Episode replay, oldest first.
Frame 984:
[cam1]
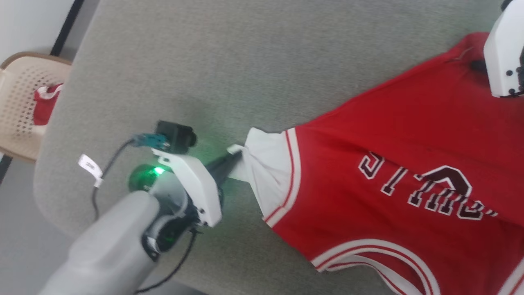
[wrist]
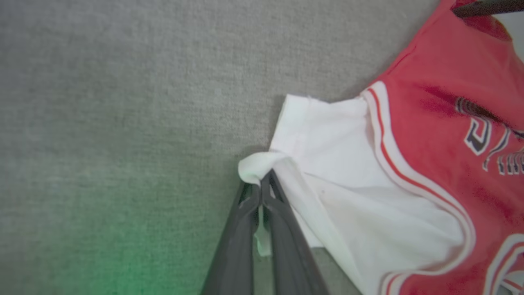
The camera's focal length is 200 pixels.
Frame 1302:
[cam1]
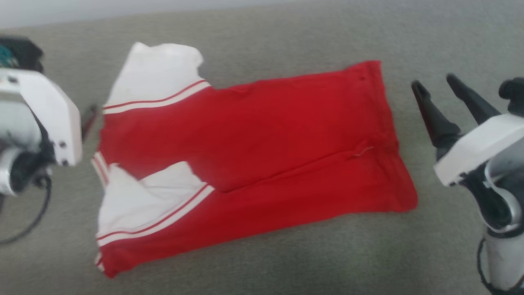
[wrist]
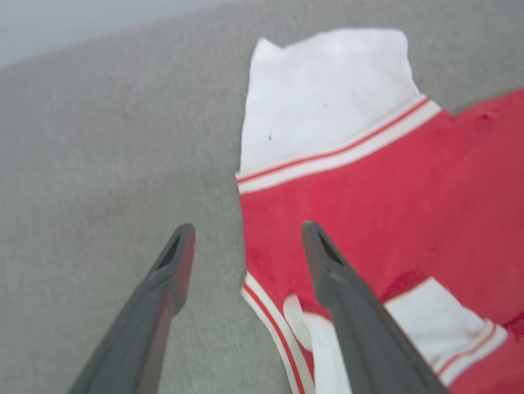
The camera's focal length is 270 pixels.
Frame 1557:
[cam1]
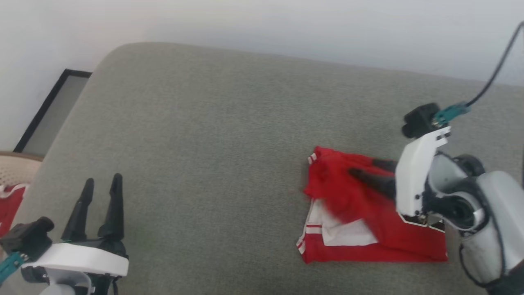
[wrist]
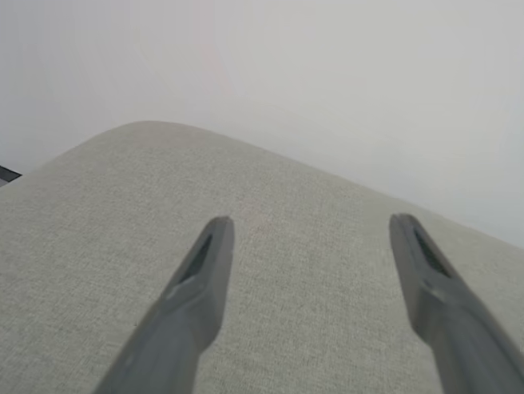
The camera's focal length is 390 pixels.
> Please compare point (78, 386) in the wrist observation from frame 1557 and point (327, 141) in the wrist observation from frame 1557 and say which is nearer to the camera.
That would be point (78, 386) in the wrist observation from frame 1557.
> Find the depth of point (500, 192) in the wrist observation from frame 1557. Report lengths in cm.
Roughly 60.0 centimetres from the viewpoint.
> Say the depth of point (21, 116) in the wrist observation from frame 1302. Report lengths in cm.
Close to 25.7 centimetres.
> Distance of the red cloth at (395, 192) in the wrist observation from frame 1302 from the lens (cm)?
Depth: 22.2 centimetres.
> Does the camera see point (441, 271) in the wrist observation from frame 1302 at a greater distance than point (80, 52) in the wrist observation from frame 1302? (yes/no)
No.
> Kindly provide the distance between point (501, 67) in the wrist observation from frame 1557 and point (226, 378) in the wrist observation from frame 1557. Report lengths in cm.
It comes to 52.9 centimetres.
